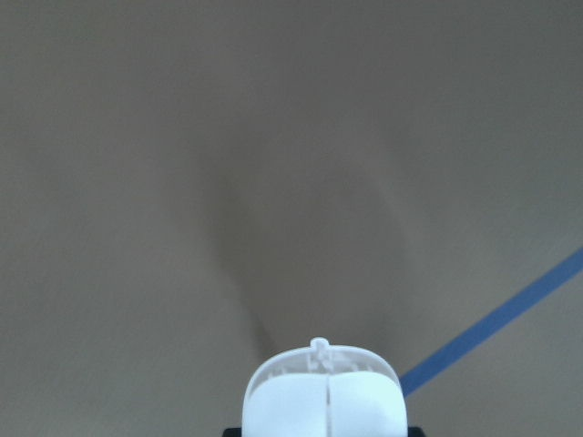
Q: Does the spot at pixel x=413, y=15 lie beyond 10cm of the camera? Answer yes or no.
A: Yes.
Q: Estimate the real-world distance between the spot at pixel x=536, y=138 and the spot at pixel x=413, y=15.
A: 8.3cm.
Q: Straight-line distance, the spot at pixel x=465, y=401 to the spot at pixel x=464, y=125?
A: 13.2cm.
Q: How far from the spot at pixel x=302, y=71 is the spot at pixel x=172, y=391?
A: 14.9cm.
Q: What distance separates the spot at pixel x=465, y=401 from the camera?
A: 20.5cm.
